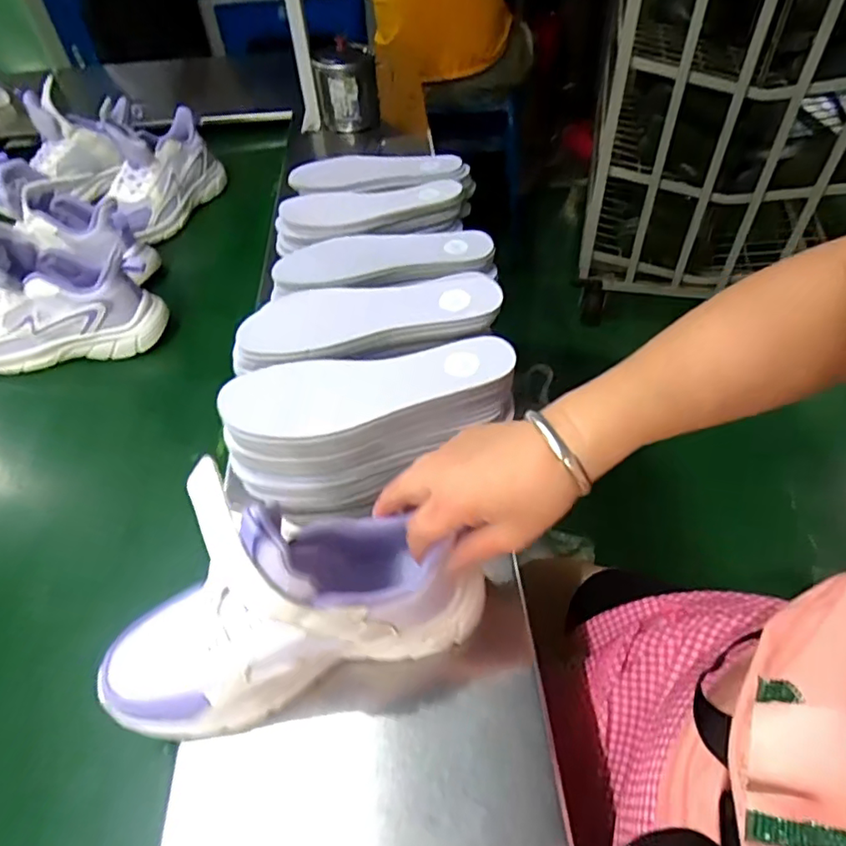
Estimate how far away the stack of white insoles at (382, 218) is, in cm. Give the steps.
Endpoints: (275, 227), (464, 195)
Real size ≈ 23.3 cm
Size in pixels = √((464 - 275)² + (227 - 195)²) = 192 px
Focal length ≈ 570 px
Depth = focal length · real size / size in pixels = 570 · 23.3 / 192 = 69.2 cm
